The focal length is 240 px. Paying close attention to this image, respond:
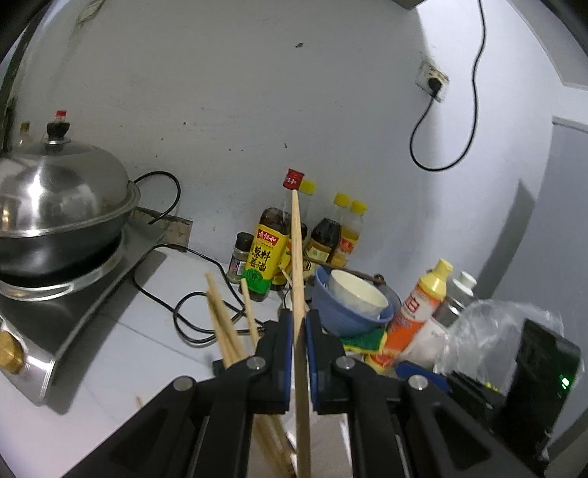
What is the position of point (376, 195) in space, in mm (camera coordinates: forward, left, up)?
(541, -199, 106)

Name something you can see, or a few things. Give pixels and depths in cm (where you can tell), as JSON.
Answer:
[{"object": "cooker", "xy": [68, 323]}, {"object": "single wooden chopstick", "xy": [296, 262], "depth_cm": 15.5}, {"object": "lidded wok", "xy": [56, 207]}]

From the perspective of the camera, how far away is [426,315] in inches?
12.64

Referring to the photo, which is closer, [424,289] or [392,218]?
[424,289]

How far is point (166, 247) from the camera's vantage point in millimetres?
510

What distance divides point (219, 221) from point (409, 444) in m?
0.534

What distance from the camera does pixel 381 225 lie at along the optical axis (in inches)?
22.48

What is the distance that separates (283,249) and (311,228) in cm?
13.5

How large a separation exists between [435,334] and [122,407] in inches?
18.55

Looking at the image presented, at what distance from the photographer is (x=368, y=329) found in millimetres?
358

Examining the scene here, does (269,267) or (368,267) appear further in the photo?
(368,267)

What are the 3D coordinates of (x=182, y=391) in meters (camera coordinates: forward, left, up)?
(0.059, 0.037, -0.048)

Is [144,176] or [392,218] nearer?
[144,176]

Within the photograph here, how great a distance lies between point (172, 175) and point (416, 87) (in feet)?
2.042

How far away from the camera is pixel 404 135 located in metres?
0.490

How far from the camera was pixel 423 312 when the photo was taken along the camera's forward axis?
32.1 centimetres

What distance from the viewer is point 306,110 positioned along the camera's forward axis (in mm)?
455

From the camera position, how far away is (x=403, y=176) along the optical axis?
1.732ft
